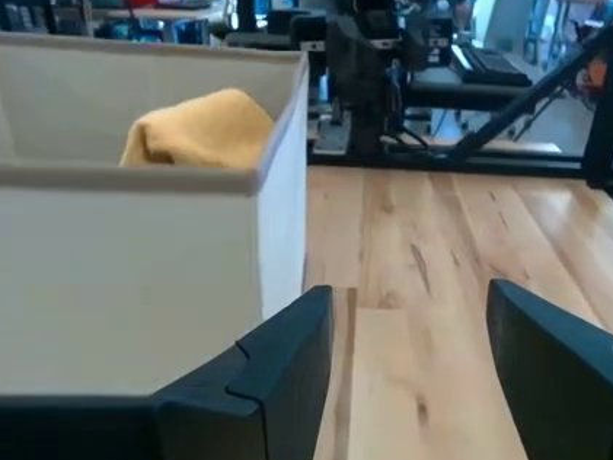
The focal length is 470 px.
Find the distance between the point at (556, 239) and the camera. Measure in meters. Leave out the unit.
0.527
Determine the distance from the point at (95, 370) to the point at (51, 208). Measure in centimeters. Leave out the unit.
8.4
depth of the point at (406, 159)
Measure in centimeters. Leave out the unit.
71.4
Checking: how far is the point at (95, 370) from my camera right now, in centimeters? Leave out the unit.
23.0
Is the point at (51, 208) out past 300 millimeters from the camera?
No.
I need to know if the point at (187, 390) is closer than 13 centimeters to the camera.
Yes.
